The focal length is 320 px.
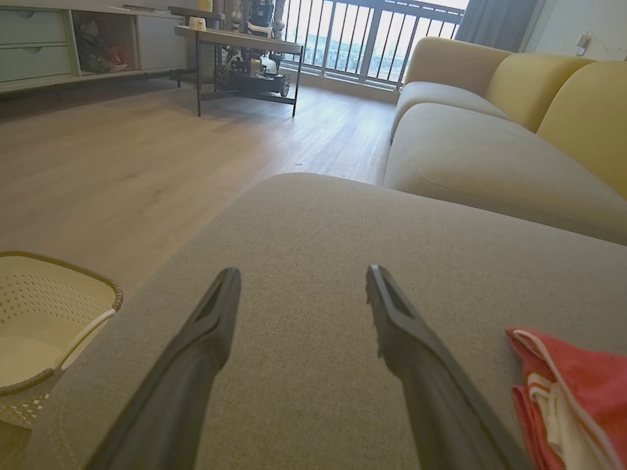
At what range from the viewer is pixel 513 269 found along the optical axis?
34.0cm

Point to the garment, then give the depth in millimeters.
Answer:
[588, 405], 201 millimeters

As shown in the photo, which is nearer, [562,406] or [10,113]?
[562,406]

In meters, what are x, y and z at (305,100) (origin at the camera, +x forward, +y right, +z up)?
(2.652, -0.064, 1.136)

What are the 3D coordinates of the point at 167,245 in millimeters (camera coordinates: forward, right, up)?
(891, -416, -29)

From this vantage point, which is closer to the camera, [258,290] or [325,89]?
[258,290]

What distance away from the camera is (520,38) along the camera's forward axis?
2741mm

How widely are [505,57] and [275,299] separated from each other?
263.4 cm

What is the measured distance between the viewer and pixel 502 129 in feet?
3.79

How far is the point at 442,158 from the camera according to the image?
761 millimetres

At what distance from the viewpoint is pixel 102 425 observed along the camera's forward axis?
0.18 metres

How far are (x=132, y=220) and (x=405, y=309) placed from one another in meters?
1.05

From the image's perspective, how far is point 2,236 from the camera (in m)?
0.79

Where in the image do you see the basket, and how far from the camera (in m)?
(0, 306), 0.579 m

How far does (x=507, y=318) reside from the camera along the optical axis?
27.9cm

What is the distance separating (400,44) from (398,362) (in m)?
3.69

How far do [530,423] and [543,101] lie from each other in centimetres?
171.4

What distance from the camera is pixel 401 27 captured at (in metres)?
3.04

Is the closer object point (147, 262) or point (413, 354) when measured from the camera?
point (413, 354)
